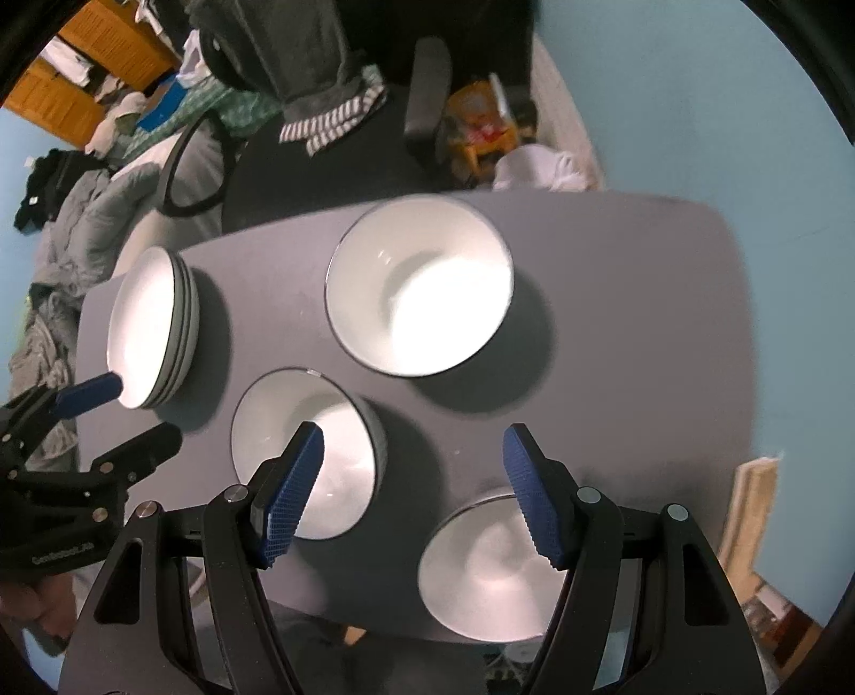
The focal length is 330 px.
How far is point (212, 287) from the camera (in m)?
0.280
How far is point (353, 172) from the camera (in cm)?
50.7
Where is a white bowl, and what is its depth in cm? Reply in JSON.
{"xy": [420, 278], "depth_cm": 22.9}
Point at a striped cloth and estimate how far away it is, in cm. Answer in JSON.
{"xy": [331, 126], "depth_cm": 51.6}
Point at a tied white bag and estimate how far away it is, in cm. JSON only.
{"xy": [535, 165], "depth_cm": 52.8}
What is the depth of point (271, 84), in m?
0.482
